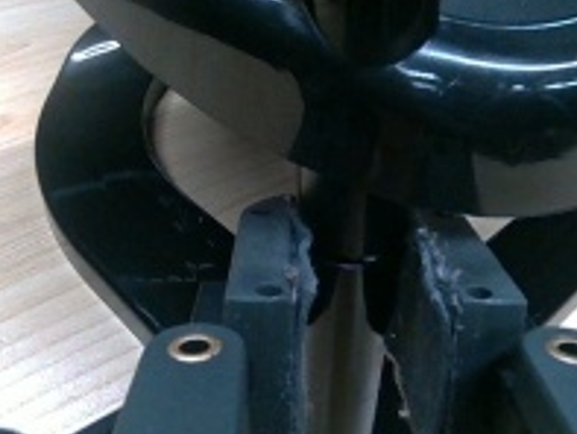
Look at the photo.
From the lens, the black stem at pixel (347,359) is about 99 mm away.
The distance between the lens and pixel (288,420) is 79 mm.
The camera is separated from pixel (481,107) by 73 mm.
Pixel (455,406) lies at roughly 77 mm from the camera.
